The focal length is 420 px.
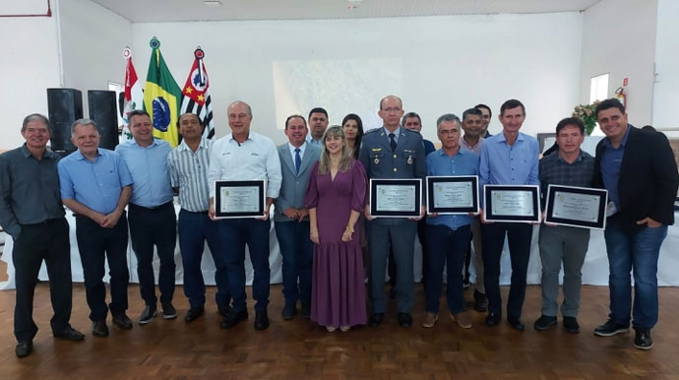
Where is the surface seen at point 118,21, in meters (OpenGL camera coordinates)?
(-4.04, 3.09, -7.60)

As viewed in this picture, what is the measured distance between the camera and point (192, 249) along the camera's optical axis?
3262 mm

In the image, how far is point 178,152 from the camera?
3121 millimetres

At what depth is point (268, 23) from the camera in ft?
26.0

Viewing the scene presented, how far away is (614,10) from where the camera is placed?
6.80 m

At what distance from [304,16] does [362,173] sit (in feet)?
19.0

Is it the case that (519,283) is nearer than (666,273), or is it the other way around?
(519,283)

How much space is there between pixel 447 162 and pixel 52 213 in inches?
108

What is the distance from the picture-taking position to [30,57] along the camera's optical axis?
20.0 feet

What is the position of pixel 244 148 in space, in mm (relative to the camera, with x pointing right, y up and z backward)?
(-691, 304, -3023)

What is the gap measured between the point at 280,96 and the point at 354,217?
568 centimetres

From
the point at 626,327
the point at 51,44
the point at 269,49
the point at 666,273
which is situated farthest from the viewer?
the point at 269,49

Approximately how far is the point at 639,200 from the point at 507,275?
170 centimetres

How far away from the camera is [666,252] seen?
3975 millimetres

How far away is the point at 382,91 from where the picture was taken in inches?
315

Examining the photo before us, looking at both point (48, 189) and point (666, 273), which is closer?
point (48, 189)

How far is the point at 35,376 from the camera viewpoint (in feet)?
8.25

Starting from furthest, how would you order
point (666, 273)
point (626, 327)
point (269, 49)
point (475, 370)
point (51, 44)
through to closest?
1. point (269, 49)
2. point (51, 44)
3. point (666, 273)
4. point (626, 327)
5. point (475, 370)

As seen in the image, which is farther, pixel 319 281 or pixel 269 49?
pixel 269 49

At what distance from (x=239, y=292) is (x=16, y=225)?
1513 mm

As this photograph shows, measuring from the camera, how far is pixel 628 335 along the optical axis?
2963 mm

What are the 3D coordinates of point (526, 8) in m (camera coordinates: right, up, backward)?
(3.37, 3.27, -7.48)

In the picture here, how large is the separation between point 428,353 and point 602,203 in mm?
1482
